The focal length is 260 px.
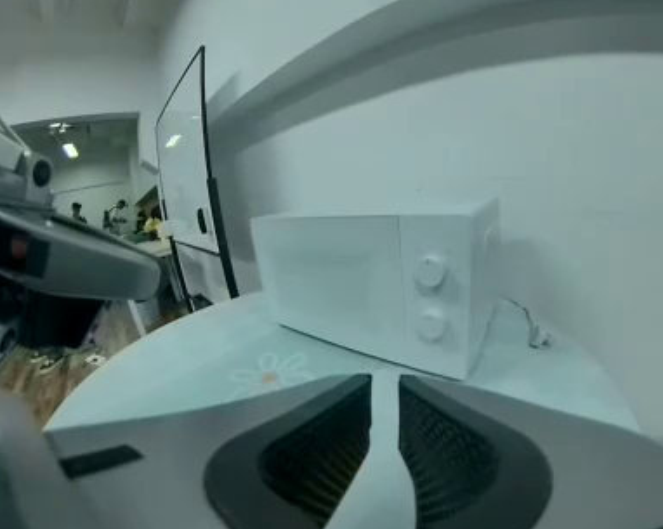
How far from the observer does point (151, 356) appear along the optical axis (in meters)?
0.538

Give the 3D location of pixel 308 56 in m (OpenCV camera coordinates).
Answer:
(-0.098, -0.635, 0.680)

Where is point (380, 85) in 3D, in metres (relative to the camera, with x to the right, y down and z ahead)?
(0.128, -0.532, 0.669)

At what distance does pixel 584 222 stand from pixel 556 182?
0.353 ft

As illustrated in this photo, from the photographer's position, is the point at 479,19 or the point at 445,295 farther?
the point at 479,19

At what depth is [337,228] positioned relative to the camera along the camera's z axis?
0.397m

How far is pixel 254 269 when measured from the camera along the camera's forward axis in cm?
164.5

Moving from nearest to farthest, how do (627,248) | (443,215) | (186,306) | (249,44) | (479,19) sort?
(443,215) → (627,248) → (479,19) → (249,44) → (186,306)

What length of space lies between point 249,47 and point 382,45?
57.8cm

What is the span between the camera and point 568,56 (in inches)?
11.98

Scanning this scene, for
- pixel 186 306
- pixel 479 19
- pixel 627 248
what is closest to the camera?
pixel 627 248

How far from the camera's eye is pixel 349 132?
0.805 metres

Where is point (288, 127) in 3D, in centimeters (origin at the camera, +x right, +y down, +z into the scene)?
(-19.4, -57.1, 103.2)

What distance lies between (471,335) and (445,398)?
27.6 cm

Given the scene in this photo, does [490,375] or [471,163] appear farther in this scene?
[471,163]

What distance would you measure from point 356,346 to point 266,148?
107.8 cm

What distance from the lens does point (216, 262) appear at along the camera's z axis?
1981 millimetres

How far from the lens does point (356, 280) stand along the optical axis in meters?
0.404

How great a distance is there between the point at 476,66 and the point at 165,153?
1805 mm

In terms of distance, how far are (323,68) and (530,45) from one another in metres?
0.647

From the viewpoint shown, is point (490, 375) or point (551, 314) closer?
point (490, 375)

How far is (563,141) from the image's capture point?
376 millimetres

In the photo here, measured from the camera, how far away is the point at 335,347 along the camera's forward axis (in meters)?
0.499
